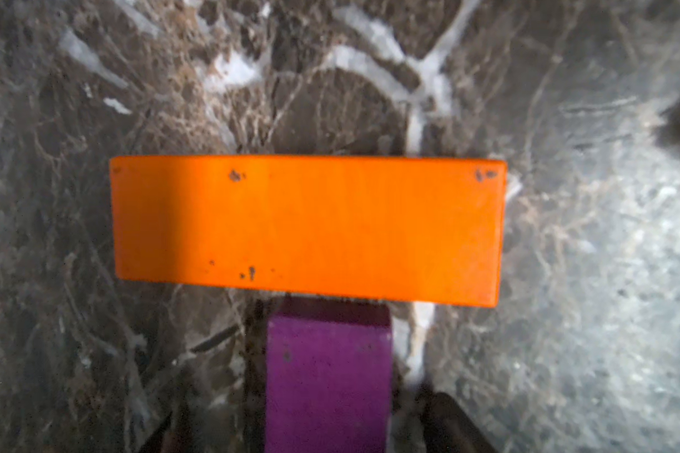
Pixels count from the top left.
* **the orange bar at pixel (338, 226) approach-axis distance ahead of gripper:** 0.007 m
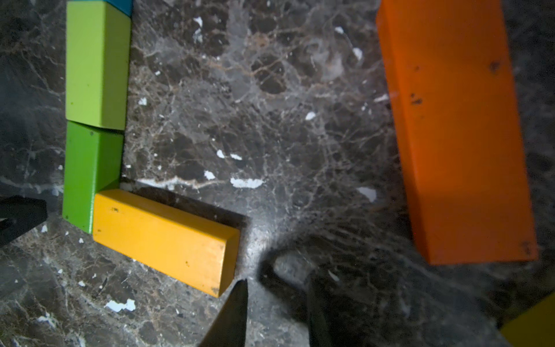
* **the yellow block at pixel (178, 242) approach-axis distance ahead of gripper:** 0.013 m
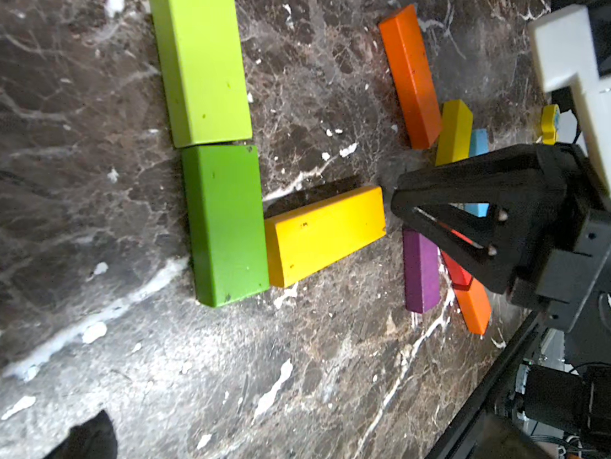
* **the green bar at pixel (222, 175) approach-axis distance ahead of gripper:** 0.079 m
